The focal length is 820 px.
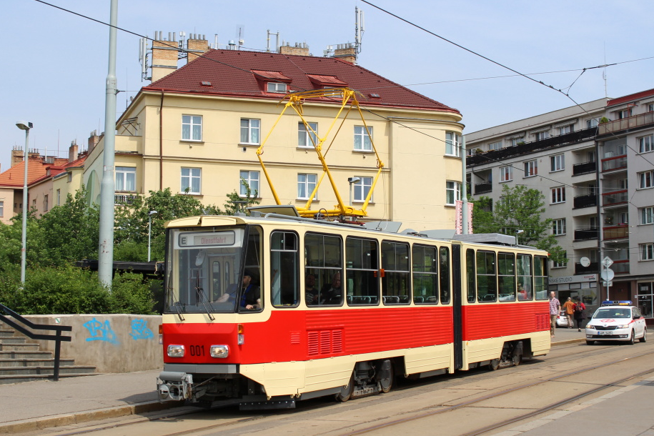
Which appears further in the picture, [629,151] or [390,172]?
[629,151]

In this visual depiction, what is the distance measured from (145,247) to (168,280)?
2432 centimetres

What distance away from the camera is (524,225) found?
63854 mm

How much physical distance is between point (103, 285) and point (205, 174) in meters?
29.1

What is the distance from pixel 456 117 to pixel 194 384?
132 feet

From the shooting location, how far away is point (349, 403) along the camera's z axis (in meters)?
13.0

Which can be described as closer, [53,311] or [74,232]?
[53,311]

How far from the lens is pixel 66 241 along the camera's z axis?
3951 cm

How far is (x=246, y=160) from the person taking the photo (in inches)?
1818

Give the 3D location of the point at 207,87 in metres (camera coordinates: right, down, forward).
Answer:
(-6.72, -7.34, 46.18)

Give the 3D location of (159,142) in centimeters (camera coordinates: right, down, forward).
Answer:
(-913, -410, 4458)

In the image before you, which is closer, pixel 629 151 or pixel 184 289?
pixel 184 289

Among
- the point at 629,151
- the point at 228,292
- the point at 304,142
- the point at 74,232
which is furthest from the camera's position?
the point at 629,151

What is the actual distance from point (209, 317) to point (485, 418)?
3.98 metres

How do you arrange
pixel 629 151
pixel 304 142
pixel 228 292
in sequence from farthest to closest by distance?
pixel 629 151 → pixel 304 142 → pixel 228 292

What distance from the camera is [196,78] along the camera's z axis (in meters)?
46.6

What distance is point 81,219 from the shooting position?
39453 mm

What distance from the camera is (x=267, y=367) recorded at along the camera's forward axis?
1132 centimetres

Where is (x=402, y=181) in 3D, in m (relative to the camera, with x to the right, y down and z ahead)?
(4.37, -2.10, 47.78)

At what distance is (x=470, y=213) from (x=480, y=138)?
4332 centimetres

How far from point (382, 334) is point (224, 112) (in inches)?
1323

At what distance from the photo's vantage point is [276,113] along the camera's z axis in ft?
153

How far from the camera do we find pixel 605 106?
65178mm
